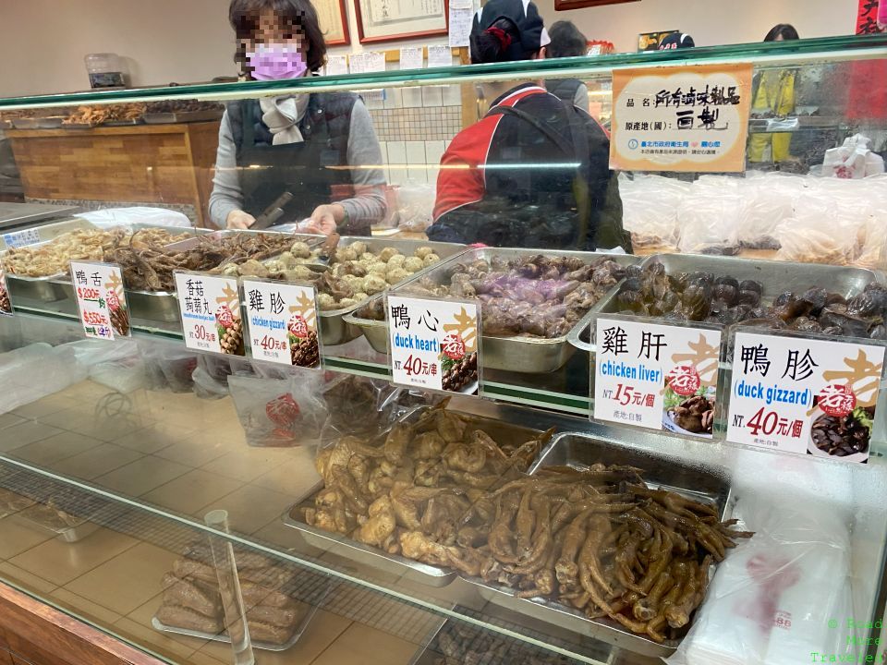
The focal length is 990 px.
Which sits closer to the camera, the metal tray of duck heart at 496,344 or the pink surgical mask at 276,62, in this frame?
The metal tray of duck heart

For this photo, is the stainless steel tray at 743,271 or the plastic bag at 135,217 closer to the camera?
The stainless steel tray

